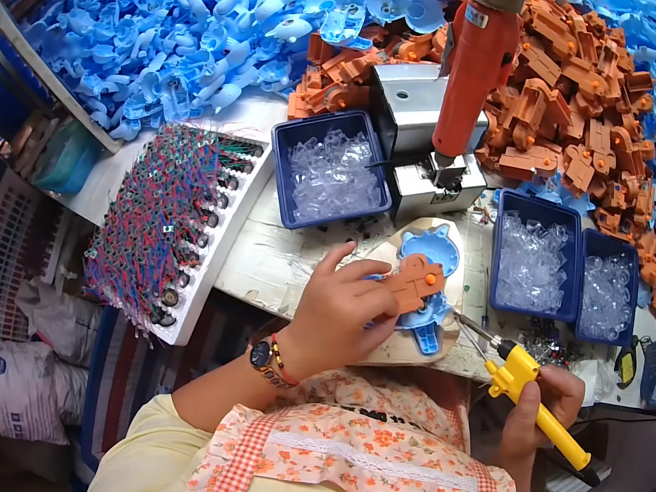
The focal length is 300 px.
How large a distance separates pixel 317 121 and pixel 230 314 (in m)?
1.000

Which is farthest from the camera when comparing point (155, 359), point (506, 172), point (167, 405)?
point (155, 359)

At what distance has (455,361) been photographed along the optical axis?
0.341 meters

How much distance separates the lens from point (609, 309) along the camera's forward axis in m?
0.279

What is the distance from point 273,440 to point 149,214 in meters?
0.387

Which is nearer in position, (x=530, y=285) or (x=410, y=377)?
(x=530, y=285)

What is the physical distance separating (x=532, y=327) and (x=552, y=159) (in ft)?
0.839

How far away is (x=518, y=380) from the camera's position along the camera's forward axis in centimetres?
19.8

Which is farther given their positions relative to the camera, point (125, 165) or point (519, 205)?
point (125, 165)

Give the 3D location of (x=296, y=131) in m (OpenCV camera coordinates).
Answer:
(-0.050, -0.175, 0.426)

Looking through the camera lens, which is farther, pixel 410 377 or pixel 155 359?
pixel 155 359

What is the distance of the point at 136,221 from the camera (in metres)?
0.414

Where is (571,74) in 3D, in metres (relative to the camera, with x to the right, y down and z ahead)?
(0.384, -0.298, 0.293)

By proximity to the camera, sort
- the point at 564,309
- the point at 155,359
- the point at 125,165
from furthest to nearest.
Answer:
1. the point at 155,359
2. the point at 125,165
3. the point at 564,309

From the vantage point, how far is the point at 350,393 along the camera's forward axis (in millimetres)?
324

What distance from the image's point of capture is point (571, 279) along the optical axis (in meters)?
0.305

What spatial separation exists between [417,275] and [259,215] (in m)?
0.254

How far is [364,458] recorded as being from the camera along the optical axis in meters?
0.195

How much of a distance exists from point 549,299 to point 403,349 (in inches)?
8.80

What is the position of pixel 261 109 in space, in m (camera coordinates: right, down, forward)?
(-0.135, -0.270, 0.529)

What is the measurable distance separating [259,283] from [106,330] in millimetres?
721

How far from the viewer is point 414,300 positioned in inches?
12.06

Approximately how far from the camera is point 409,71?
338mm
